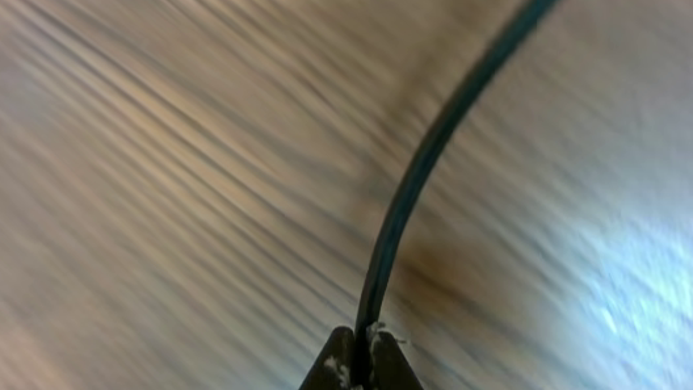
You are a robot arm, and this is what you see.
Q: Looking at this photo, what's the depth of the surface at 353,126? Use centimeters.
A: about 12.4 centimeters
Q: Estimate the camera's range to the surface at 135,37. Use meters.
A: about 0.144 meters
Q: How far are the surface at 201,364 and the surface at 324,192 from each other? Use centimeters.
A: about 6.9 centimeters
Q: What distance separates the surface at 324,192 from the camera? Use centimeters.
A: about 12.6 centimeters
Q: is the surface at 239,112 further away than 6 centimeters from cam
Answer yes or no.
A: yes
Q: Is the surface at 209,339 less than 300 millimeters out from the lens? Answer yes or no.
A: yes
